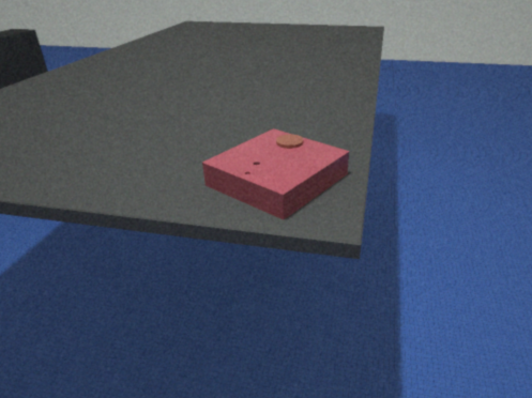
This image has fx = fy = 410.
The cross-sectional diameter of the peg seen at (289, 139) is 5.1 cm.
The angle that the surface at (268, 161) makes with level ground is 0 deg.
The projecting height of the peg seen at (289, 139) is 0.7 cm.
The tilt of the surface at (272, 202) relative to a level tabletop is 90 deg.
